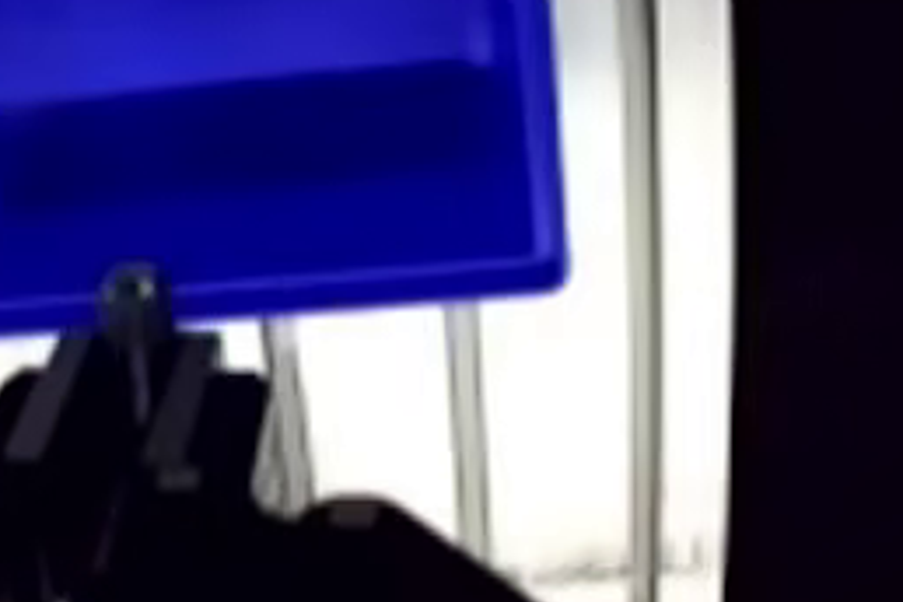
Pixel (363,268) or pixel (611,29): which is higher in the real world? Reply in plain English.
Pixel (363,268) is higher.

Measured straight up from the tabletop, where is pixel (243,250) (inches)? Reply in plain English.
It's 2 inches up.

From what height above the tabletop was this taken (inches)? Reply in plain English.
The camera is at 13 inches.

